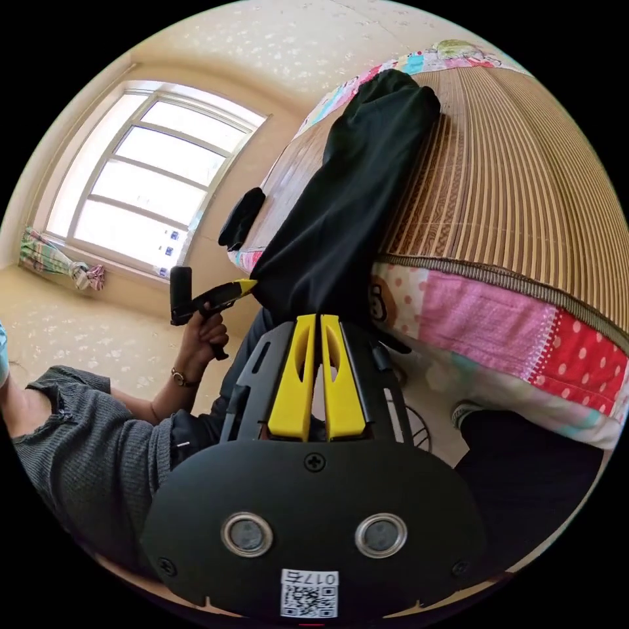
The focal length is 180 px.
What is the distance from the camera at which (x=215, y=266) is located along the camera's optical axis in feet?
4.74

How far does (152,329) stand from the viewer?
1068 mm

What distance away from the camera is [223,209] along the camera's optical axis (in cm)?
129.9

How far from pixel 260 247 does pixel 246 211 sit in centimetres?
39.4

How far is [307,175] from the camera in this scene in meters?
0.44

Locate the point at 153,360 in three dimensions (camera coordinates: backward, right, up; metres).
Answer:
(-0.813, -0.955, -0.227)

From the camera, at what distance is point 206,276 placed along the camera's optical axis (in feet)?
4.72

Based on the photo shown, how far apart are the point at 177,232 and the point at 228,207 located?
53.0 cm

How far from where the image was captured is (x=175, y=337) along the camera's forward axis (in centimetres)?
117.9

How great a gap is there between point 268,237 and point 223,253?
120.8cm

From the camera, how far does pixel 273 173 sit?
0.85 meters

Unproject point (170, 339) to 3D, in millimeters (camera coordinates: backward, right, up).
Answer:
(-1117, -1087, -127)

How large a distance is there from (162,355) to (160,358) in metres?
0.04

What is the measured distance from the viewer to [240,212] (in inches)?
28.96

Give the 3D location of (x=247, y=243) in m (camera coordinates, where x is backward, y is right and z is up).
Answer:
(-0.696, -0.282, 0.330)

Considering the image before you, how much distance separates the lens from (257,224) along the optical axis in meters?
0.68
